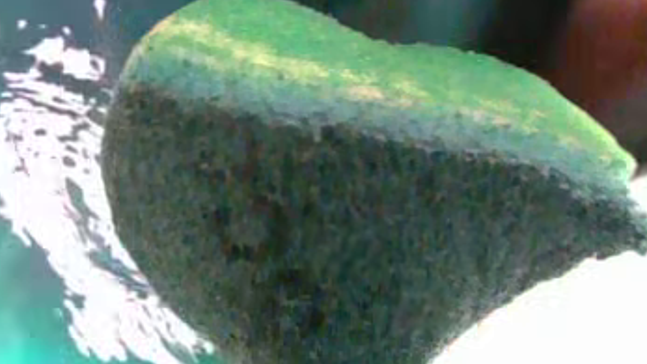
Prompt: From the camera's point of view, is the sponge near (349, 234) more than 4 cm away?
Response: yes

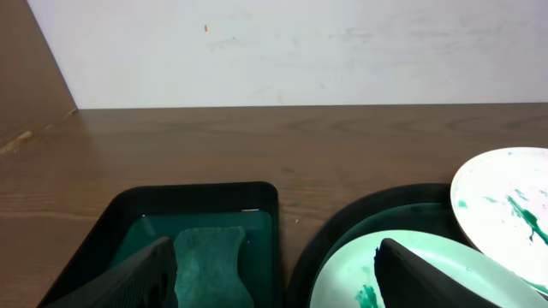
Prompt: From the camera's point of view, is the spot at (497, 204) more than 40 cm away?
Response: no

